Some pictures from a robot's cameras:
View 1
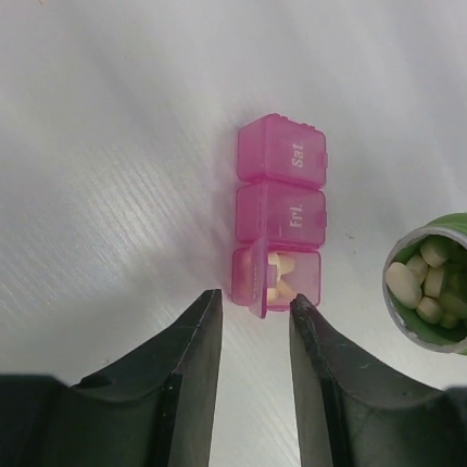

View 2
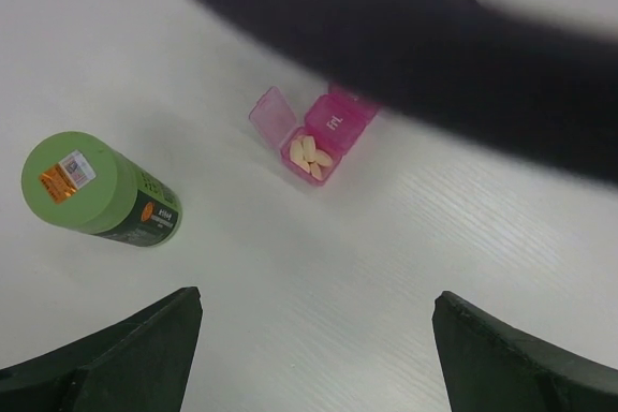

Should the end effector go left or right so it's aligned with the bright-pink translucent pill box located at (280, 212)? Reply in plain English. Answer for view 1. Right.
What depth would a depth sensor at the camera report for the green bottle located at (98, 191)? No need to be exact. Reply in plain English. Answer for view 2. About 208 millimeters from the camera.
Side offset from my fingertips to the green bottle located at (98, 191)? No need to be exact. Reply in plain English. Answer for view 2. That's 108 millimeters left.
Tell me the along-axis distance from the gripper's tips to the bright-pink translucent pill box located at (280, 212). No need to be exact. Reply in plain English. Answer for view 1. 50 millimeters along the approach axis.
